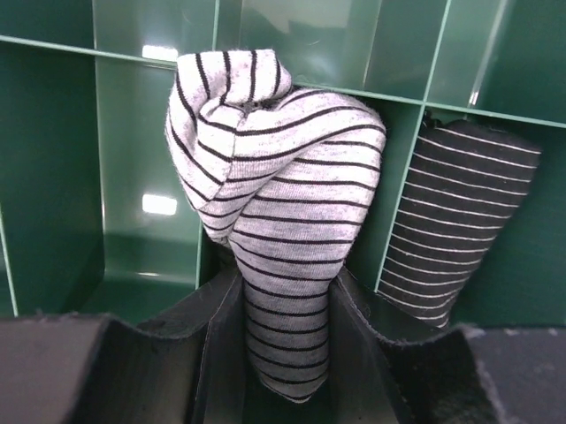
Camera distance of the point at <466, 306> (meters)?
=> 0.161 meters
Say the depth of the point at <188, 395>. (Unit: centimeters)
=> 6.1 centimeters
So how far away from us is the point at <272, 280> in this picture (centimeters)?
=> 10.4 centimeters
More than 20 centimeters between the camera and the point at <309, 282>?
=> no
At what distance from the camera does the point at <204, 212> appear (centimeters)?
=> 9.6 centimeters
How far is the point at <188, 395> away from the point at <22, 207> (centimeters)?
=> 9.3 centimeters
